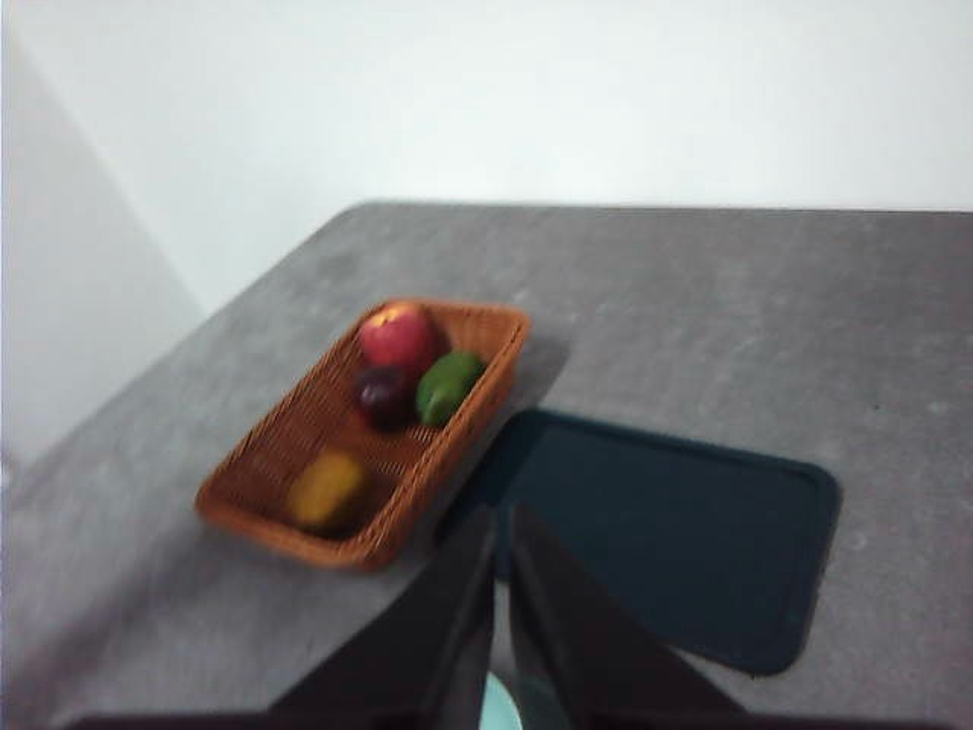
Measured from the camera, the green fruit at pixel (x=447, y=385) is 23 inches away.
When the dark purple fruit at pixel (x=385, y=397) and the flat dark plate are compared by distance to the camera, the closer is the flat dark plate.
Of the woven basket and the red fruit at pixel (x=397, y=335), the more distant from the viewpoint is the red fruit.
The estimate for the length of the green fruit at pixel (x=447, y=385) is 3 inches.
The golden oval fruit lies at roughly 21 inches from the camera.
